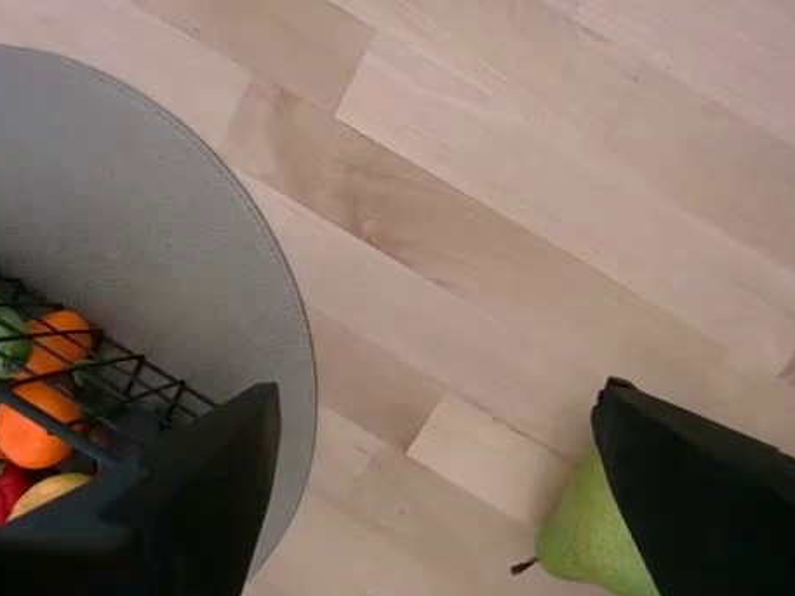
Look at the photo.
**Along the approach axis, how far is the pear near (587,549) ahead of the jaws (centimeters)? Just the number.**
10.3

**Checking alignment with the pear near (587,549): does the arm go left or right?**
right

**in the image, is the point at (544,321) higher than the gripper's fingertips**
yes

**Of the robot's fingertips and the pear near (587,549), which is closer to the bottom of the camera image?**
the pear near (587,549)

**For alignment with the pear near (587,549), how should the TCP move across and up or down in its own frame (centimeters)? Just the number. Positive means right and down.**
7.5, 13.6

